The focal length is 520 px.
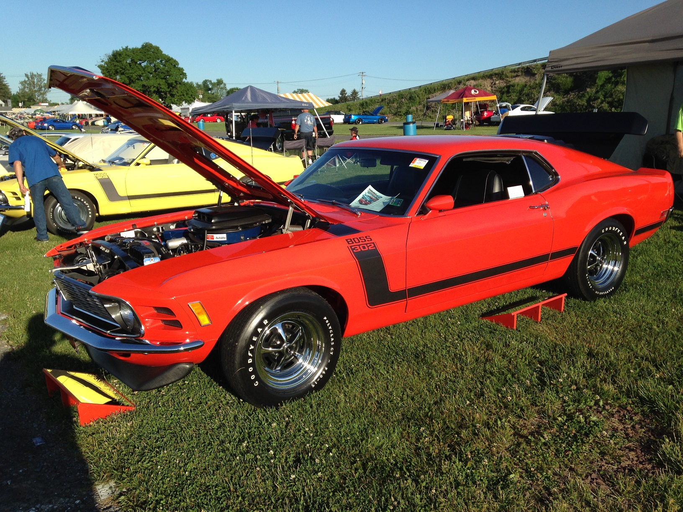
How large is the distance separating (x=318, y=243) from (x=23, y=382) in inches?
91.8

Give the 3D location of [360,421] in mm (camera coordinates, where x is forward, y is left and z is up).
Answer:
(2941, -105, -935)

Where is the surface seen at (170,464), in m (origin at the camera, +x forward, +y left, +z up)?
(2.66, 0.88, -1.07)

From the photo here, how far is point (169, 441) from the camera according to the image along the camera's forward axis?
285 centimetres

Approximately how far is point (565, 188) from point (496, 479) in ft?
8.55

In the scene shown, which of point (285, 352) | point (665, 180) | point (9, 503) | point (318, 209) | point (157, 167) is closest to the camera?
point (9, 503)

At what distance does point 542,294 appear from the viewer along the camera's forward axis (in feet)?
15.6

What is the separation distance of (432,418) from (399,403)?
0.23 meters

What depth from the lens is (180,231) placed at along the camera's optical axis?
396cm

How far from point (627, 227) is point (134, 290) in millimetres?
4153

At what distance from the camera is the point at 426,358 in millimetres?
3637

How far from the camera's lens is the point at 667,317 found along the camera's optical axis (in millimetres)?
4082

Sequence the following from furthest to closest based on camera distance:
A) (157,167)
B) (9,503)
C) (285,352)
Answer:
(157,167) → (285,352) → (9,503)

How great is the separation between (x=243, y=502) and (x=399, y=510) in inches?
28.2

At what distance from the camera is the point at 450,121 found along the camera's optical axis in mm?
32844

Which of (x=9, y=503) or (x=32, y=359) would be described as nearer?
(x=9, y=503)

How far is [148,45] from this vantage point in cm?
6406

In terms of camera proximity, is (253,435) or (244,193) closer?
(253,435)

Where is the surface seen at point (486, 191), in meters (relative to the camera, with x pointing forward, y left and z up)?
(4.10, -1.14, 0.51)

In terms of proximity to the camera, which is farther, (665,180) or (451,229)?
(665,180)

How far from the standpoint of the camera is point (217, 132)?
124 ft

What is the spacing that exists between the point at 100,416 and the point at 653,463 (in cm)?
300

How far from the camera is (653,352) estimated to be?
359 cm
